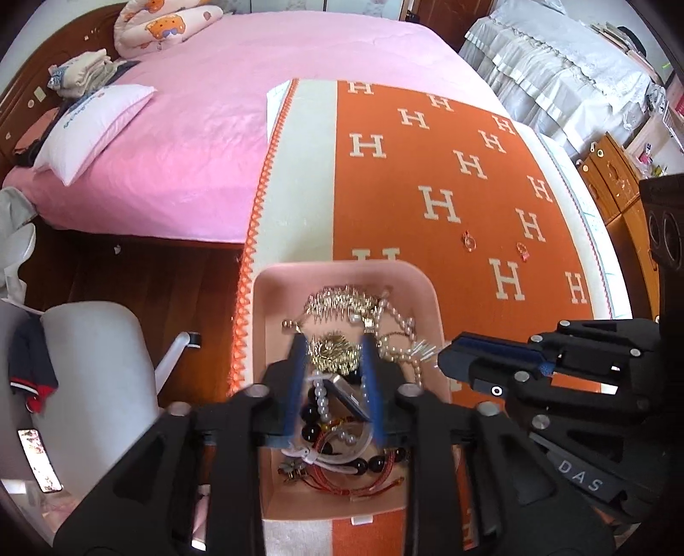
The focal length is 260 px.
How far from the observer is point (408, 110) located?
1.139 feet

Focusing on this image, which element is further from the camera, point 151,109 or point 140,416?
point 151,109

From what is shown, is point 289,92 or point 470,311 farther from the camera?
point 289,92

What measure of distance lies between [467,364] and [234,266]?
917mm

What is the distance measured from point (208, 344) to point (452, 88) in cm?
121.4

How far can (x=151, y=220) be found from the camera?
1.868ft

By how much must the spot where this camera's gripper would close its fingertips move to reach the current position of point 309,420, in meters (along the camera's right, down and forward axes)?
(-0.017, 0.068, 0.029)

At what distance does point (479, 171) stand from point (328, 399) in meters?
0.329

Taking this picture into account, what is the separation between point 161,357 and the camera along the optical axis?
745 millimetres

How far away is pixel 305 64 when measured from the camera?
0.647 metres

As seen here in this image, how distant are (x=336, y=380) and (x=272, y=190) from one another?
189 millimetres

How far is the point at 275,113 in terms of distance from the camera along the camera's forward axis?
36.9 cm

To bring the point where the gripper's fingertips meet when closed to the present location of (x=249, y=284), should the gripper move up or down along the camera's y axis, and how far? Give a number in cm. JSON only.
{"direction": "up", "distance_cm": 2.3}

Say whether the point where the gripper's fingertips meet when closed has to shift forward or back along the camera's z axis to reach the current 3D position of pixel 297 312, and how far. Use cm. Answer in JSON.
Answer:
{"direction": "forward", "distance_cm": 7.1}

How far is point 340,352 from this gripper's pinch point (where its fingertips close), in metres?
0.062

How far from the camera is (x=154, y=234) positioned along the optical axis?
2.073 ft

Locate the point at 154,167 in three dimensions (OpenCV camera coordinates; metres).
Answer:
(-0.399, -0.228, 0.451)

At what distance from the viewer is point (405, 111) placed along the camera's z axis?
343mm

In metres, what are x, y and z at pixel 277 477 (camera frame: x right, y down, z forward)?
(-0.043, 0.154, 0.147)

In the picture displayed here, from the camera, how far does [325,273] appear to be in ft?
0.621

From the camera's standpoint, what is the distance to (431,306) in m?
0.175

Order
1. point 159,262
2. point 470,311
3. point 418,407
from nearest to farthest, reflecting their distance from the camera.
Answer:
1. point 418,407
2. point 470,311
3. point 159,262

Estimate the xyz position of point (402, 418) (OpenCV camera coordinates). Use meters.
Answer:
(0.021, 0.046, 0.070)

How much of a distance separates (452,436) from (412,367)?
0.131m

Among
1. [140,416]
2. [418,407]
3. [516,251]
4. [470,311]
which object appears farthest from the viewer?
[140,416]

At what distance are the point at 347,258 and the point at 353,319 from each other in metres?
0.057

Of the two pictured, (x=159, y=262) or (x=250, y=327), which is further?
(x=159, y=262)
